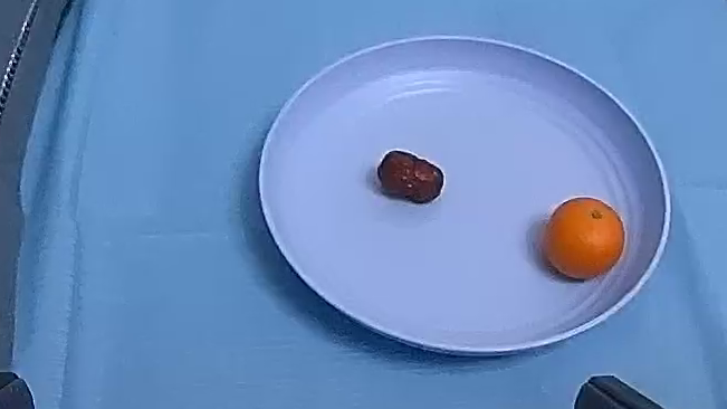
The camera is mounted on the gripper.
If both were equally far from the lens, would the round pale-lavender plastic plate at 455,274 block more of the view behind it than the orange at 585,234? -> Yes.
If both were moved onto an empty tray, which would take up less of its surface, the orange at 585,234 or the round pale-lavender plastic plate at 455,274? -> The orange.
